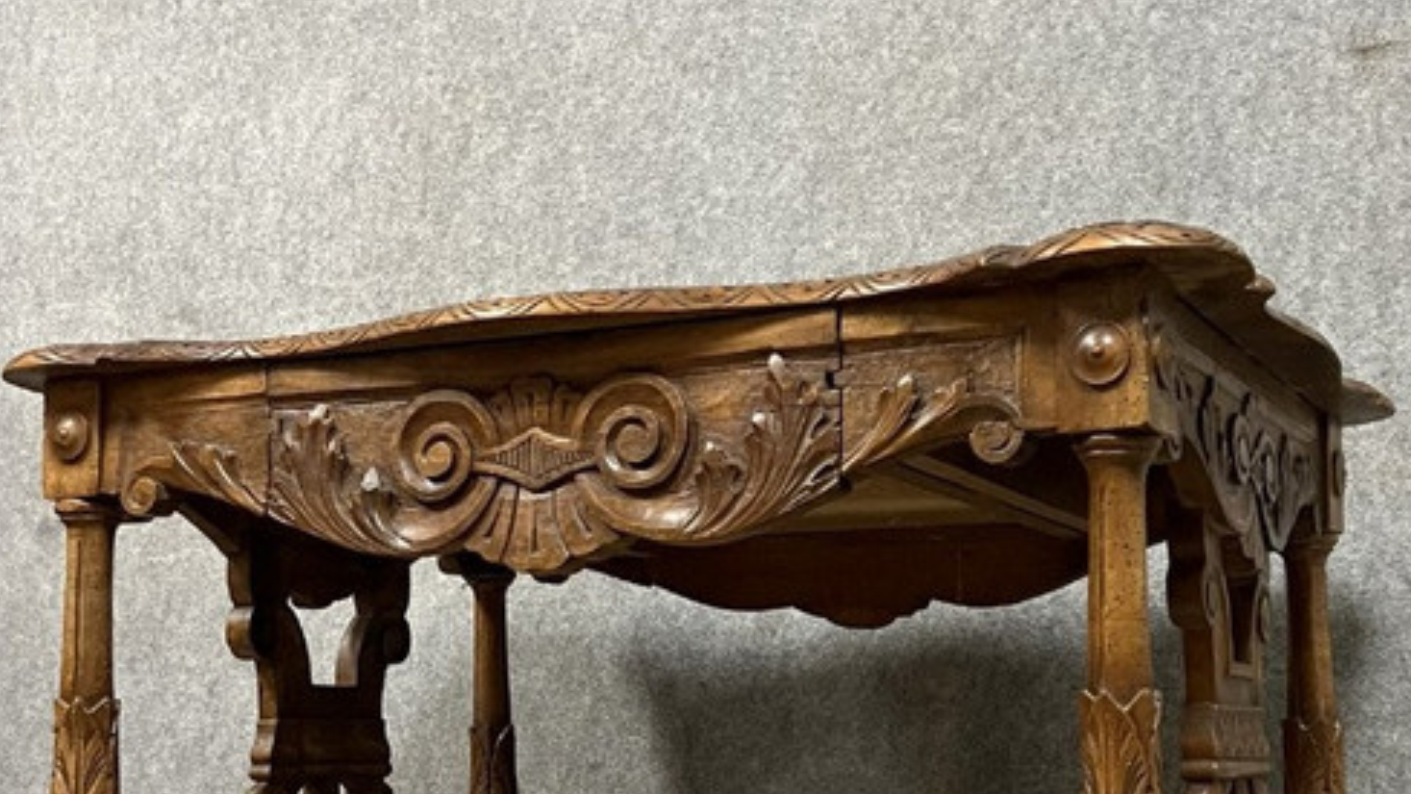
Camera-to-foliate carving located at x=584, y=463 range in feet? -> 5.7 feet.
